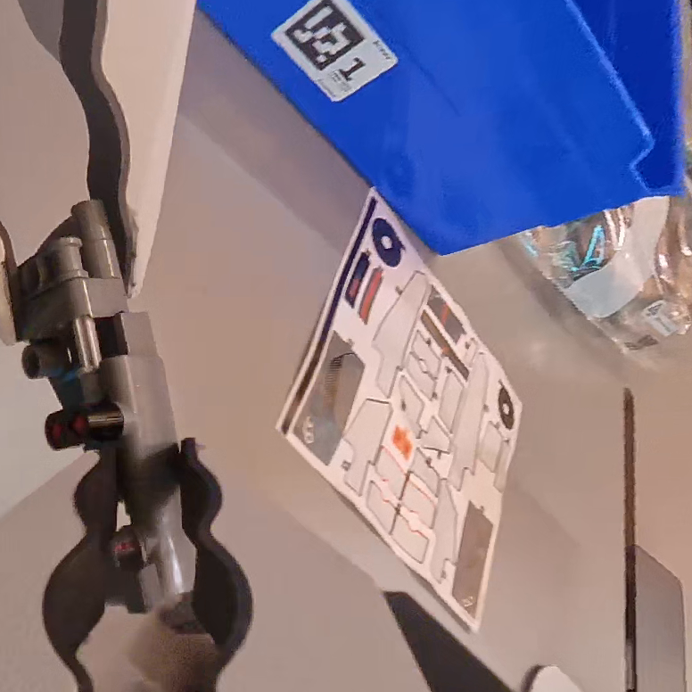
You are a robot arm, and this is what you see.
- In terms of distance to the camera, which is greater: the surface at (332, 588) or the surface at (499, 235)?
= surface at (499, 235)
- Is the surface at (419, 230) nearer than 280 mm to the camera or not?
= No
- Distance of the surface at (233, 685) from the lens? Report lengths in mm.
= 73
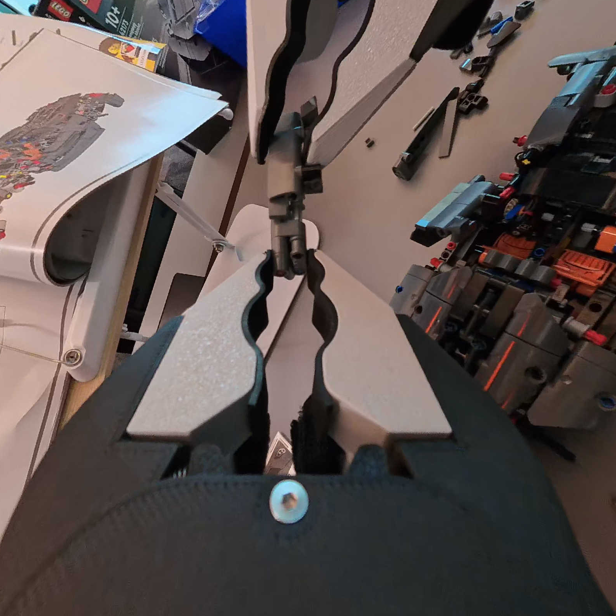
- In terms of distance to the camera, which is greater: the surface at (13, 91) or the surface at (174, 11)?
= surface at (174, 11)
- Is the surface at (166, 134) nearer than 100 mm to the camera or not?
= No
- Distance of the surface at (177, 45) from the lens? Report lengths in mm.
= 418
